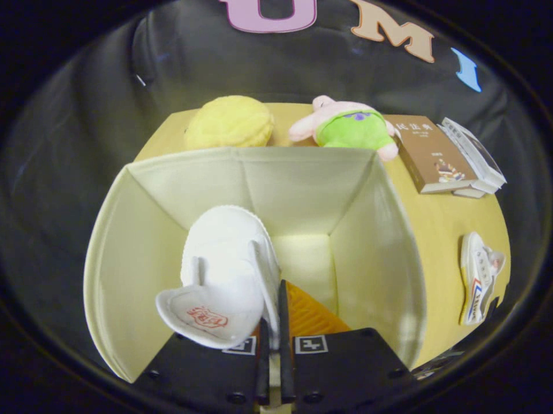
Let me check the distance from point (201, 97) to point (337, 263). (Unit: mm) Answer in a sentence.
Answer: It comes to 761 mm.
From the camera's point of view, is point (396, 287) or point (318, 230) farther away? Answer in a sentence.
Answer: I'd go with point (318, 230).
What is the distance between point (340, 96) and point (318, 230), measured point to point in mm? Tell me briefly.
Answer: About 627 mm.
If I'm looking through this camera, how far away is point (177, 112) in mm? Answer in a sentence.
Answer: That's 509 mm.
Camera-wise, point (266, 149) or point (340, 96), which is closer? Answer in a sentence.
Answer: Point (266, 149) is closer.
